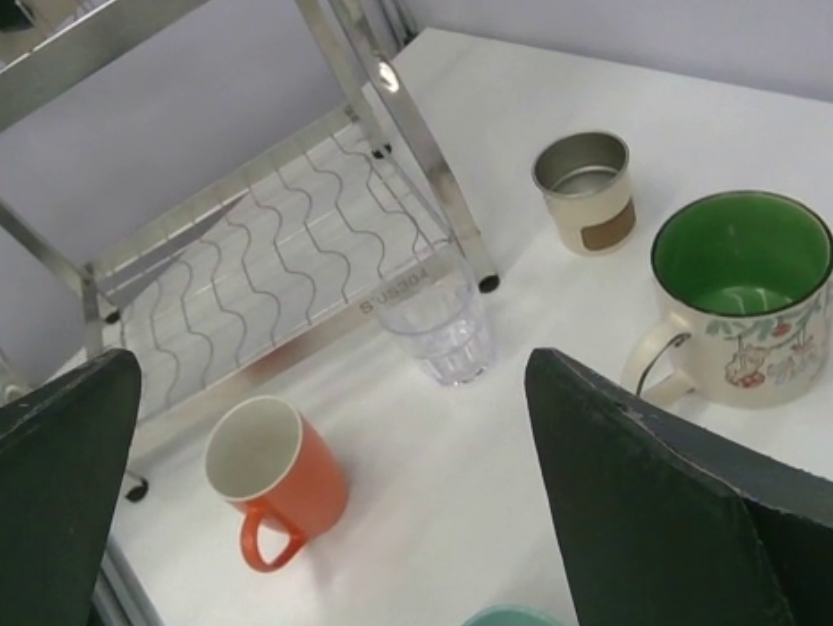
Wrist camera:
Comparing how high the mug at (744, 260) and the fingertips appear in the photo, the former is higher.
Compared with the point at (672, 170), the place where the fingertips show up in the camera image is lower.
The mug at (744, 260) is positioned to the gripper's right.
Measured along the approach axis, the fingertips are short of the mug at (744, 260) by 9.3 inches.
